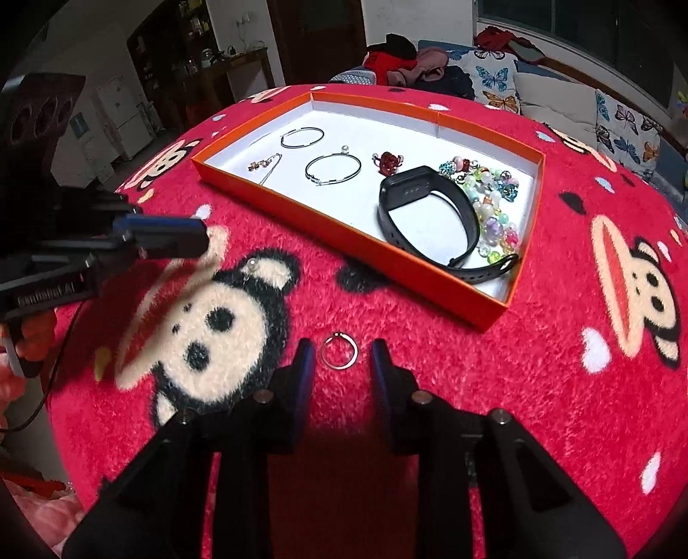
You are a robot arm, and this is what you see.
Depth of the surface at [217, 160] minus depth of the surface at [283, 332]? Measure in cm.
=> 11.1 centimetres
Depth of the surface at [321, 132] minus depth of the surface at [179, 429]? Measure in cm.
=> 20.9 centimetres
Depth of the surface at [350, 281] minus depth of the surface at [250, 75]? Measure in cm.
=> -182.1 centimetres
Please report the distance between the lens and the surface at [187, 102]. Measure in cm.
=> 181.4 centimetres
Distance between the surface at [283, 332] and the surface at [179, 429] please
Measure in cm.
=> 8.2 centimetres
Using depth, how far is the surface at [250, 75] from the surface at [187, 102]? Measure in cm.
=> 70.3 centimetres
